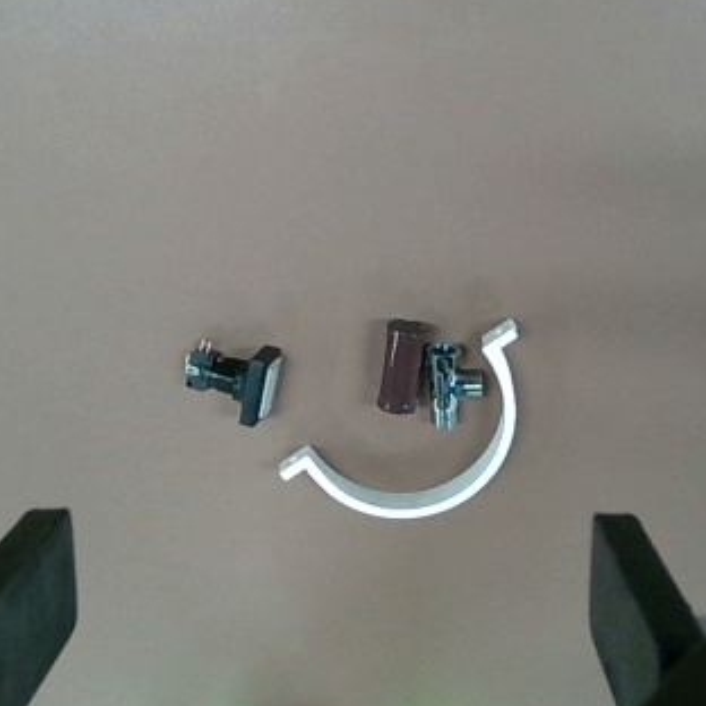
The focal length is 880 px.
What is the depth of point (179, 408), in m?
0.644
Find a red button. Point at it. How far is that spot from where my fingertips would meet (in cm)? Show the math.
Where the fingertips would meet: pixel (332, 563), depth ≈ 16.4 cm
Red button: pixel (403, 365), depth ≈ 60.7 cm
Forward = object depth - fingertip depth = 60.7 - 16.4 = 44.3 cm
Right of the fingertips ≈ 2.2 cm
Down from the fingertips ≈ 3.0 cm
Straight-line distance = √(forward² + right² + down²) = √(44.3² + 2.2² + 3.0²) = 44.5 cm
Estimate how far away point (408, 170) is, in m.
0.601
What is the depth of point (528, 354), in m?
0.626
